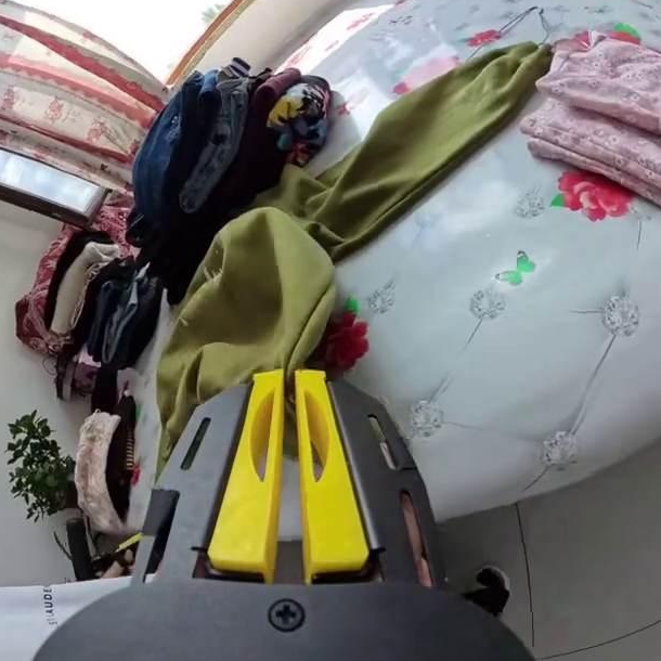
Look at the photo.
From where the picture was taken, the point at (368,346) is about 37 centimetres away.
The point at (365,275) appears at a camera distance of 42 centimetres.
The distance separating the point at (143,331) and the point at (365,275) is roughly 99 centimetres.
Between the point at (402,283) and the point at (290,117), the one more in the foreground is the point at (402,283).
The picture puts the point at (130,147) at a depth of 159 centimetres.
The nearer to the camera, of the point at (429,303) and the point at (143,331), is the point at (429,303).
